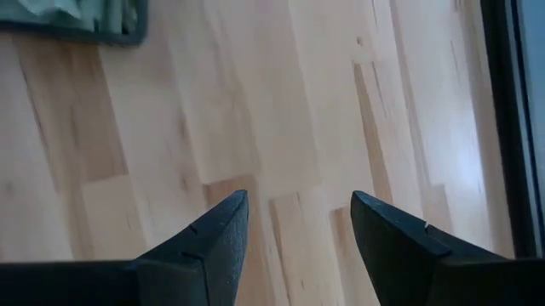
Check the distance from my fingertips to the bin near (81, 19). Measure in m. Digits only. 0.146
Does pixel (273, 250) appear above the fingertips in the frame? no
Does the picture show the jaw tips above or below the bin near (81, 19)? below
